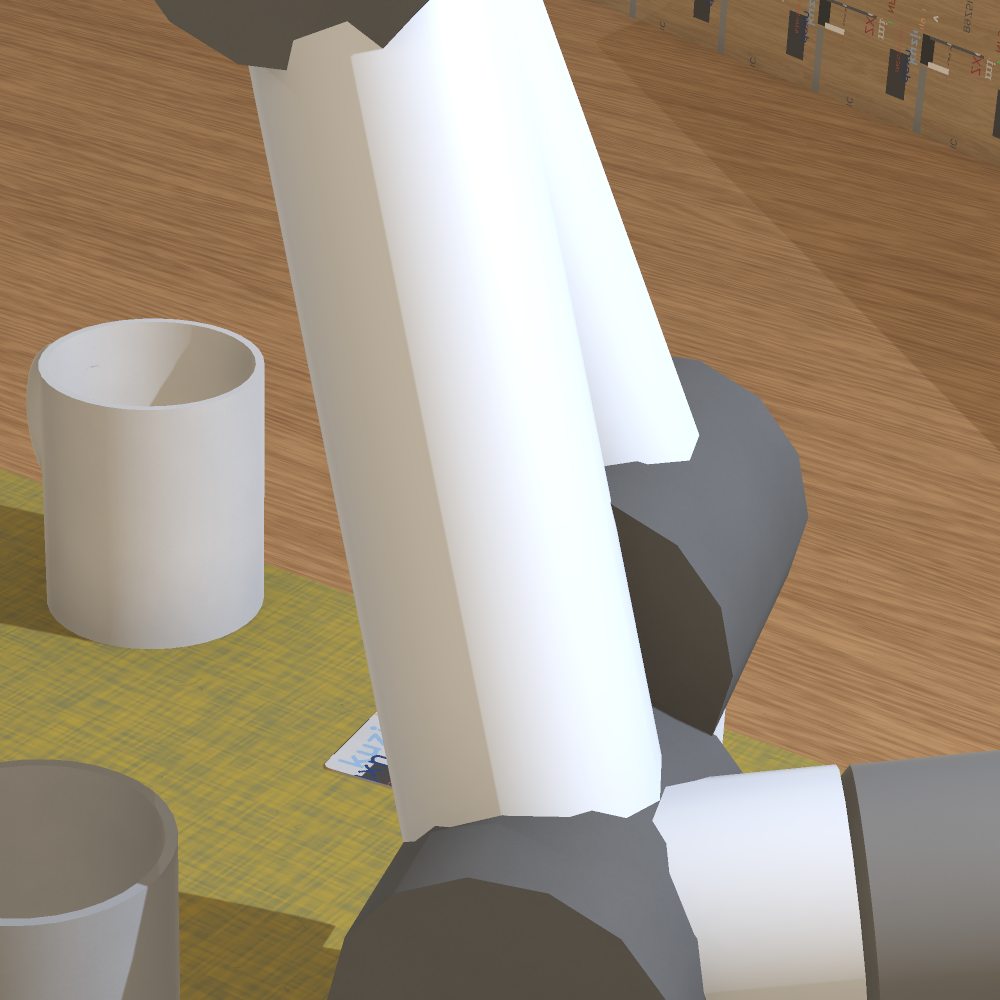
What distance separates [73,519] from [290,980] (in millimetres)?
223

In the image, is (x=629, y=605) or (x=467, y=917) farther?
(x=629, y=605)

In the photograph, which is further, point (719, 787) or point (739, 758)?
point (739, 758)

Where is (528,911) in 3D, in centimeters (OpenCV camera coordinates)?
(0.6, 9.0, 62.3)

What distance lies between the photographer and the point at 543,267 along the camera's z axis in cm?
66.0

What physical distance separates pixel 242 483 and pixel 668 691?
33.1 centimetres

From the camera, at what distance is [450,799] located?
2.140ft

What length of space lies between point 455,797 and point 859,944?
97 mm

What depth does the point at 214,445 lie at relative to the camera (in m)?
0.976

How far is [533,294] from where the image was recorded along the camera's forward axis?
655 mm

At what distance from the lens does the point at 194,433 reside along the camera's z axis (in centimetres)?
96.9

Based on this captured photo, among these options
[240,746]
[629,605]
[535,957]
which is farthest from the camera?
[240,746]

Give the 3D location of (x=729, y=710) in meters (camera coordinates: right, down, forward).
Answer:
(0.197, 0.181, 2.451)

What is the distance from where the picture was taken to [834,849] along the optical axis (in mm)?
647

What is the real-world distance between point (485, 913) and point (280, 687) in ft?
1.192

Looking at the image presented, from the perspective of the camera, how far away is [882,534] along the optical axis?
9.052 feet

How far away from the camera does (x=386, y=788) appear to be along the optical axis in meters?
0.927
